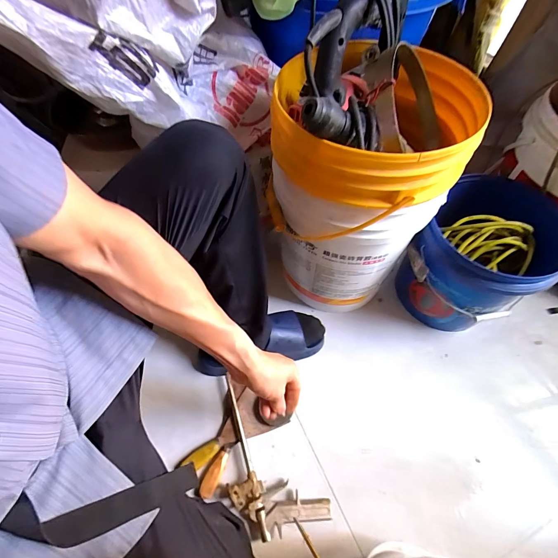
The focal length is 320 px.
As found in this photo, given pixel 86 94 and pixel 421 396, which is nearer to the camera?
pixel 86 94

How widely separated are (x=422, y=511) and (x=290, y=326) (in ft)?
1.367

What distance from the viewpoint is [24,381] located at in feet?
0.767

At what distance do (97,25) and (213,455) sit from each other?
26.92 inches

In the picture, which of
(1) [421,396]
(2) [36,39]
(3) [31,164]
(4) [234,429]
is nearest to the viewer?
(3) [31,164]

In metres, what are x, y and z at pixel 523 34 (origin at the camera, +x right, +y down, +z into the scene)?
(0.882, -0.879, 1.147)

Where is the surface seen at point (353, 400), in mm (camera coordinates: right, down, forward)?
(165, 269, 703)

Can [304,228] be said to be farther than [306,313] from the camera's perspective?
No

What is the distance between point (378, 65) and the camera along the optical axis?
0.426 m

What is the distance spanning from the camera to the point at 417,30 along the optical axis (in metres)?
0.655

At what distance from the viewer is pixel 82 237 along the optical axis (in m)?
0.280

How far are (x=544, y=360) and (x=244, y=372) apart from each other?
0.729m

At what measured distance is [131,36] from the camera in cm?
41.2

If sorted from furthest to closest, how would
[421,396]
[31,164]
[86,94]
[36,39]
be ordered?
1. [421,396]
2. [86,94]
3. [36,39]
4. [31,164]

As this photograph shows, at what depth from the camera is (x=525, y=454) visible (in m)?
0.638

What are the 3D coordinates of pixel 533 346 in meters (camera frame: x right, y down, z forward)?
(0.600, 0.159, 0.753)

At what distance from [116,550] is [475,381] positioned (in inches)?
28.46

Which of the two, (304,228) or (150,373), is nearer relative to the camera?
(304,228)

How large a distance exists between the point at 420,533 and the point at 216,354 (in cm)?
50.3

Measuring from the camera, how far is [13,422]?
0.238 m

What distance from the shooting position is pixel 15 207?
21.7 cm

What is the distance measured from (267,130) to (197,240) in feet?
1.005

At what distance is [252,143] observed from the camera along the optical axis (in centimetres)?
63.9
